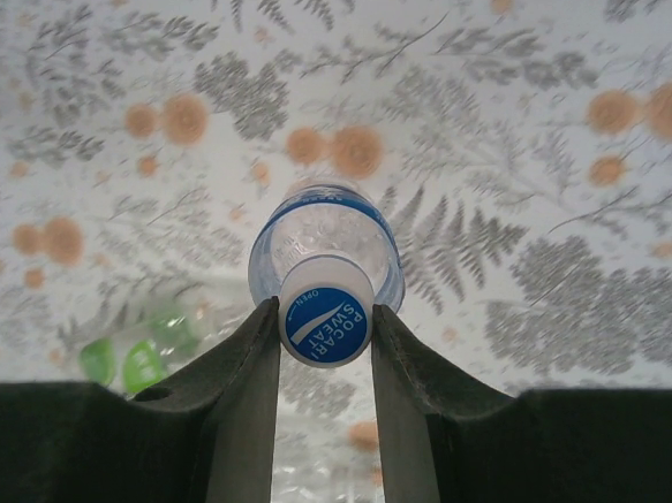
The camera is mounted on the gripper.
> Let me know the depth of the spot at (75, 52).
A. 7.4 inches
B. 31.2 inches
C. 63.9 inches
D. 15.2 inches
D
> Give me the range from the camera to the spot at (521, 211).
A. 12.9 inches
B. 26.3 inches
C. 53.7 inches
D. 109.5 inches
A
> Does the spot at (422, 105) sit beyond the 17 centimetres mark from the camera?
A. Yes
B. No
A
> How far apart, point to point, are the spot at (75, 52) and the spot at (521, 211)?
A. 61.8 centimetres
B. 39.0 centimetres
B
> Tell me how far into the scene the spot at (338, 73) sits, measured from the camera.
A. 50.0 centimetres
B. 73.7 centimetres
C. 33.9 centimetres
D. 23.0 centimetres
C
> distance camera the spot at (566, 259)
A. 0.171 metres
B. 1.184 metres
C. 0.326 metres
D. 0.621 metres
C
